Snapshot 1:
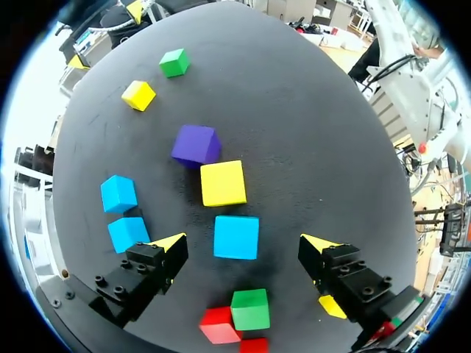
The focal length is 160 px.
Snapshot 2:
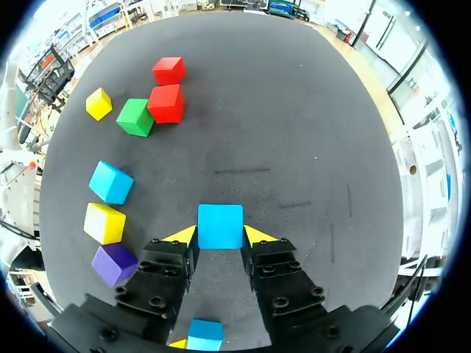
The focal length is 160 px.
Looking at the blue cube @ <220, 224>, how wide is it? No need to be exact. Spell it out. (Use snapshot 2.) twenty-nine millimetres
